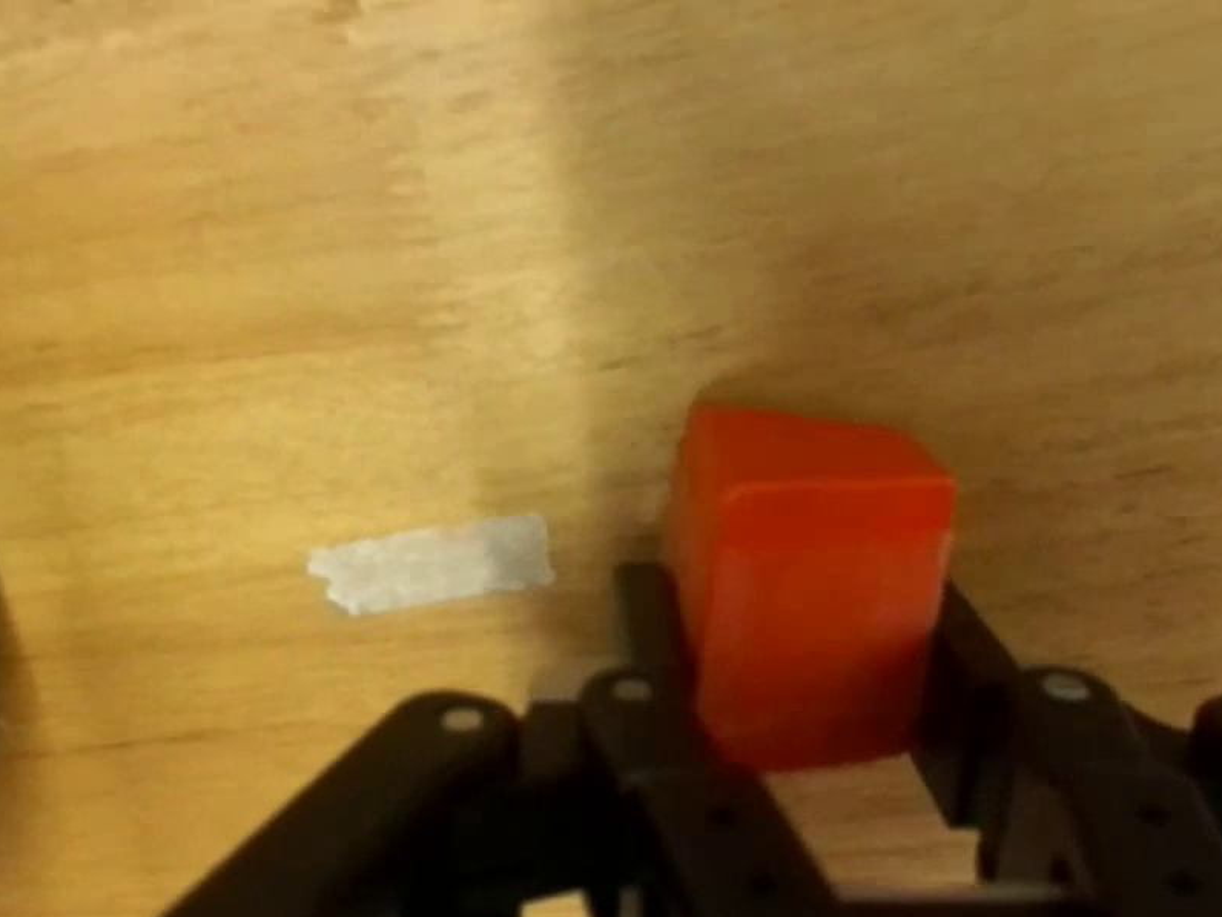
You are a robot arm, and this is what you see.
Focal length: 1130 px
After a horizontal flip of this frame, like a selfie preview, where would the orange block at pixel (822, 615) appear: right or left? Answer in JSON.
Answer:
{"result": "left"}
Seen from the camera, does reaching the white tape strip from its left put the hand between the orange block at pixel (822, 615) and the white tape strip? Answer in JSON.
Answer:
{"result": "no"}
